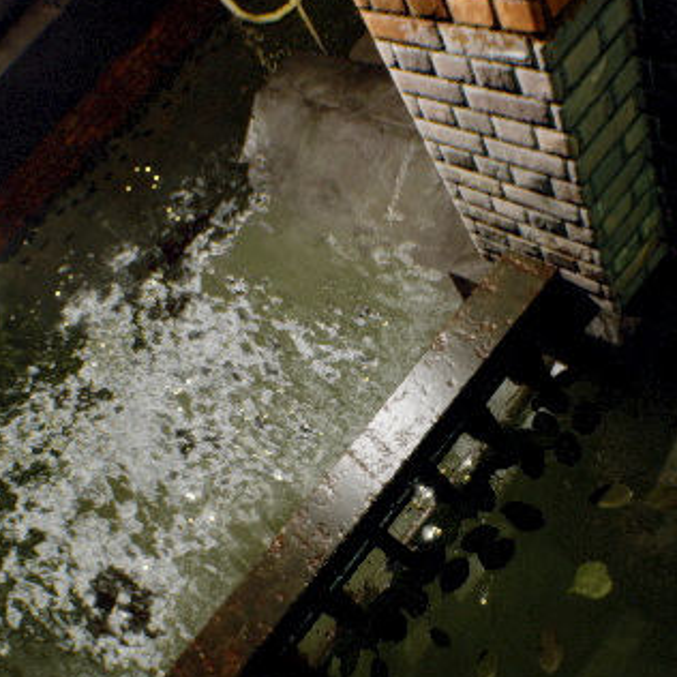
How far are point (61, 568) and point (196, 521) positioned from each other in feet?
2.87

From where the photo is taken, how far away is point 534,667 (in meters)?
2.39

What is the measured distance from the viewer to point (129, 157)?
9.22 metres

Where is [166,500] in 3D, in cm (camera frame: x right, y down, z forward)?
(-97, 94, 392)

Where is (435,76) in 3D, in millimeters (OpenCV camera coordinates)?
(291, -730, 2062)

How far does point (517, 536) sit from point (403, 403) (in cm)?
82

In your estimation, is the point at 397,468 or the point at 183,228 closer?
the point at 397,468

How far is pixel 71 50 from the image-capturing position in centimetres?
837

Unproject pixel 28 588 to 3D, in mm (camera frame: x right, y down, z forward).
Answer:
(-1675, 1385, 3764)

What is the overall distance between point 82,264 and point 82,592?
629 cm

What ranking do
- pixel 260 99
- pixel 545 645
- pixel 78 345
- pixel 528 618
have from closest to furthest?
pixel 545 645
pixel 528 618
pixel 260 99
pixel 78 345

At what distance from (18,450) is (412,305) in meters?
12.1

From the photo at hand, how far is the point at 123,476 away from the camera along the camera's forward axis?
4.41 m

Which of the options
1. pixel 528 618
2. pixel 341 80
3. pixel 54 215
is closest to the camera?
pixel 528 618

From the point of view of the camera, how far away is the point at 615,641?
2.30 m

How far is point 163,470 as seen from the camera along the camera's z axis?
163 inches

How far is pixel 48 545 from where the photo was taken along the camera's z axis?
4.03 meters

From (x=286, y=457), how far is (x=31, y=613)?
1.60 metres

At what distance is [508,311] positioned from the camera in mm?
2438

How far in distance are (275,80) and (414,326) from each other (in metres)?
2.15

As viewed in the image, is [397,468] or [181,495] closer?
[397,468]

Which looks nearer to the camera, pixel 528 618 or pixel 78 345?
pixel 528 618

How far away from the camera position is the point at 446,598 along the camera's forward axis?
271cm
